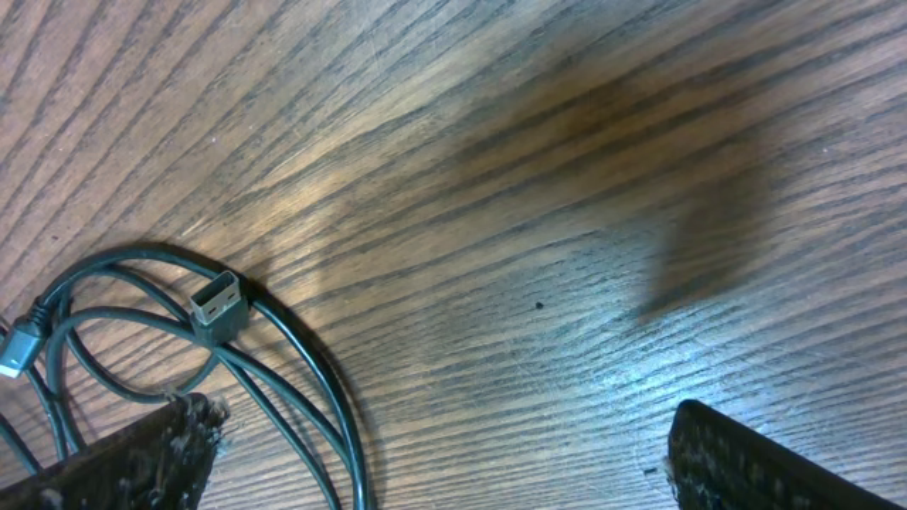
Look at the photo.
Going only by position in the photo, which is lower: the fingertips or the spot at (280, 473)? the spot at (280, 473)
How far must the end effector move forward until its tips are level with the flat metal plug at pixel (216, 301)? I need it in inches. 1.5
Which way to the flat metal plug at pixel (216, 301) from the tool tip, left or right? left
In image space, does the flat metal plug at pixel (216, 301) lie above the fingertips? yes
